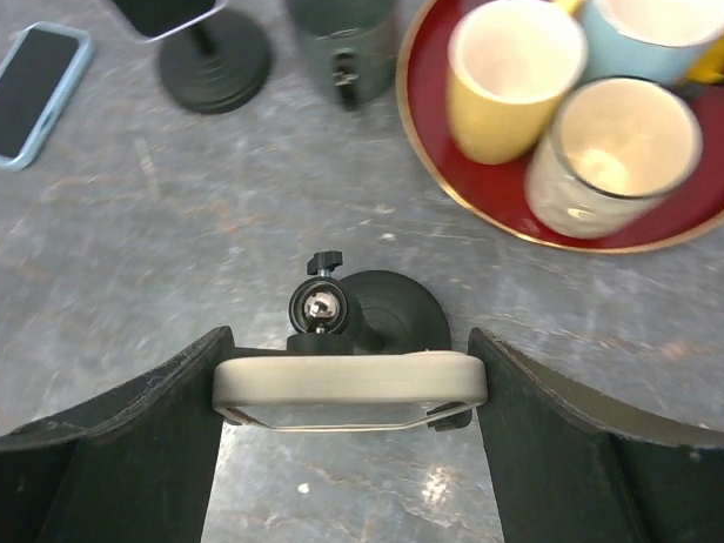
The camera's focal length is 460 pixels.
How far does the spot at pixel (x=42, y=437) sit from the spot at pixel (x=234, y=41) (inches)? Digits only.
17.2
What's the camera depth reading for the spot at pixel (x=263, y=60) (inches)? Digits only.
16.6
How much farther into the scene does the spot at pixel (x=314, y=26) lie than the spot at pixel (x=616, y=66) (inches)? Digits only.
3.3
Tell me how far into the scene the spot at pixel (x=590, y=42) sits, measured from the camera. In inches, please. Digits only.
11.8
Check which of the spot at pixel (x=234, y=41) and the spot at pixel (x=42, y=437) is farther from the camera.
spot at pixel (x=234, y=41)
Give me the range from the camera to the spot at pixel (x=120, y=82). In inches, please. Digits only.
17.6
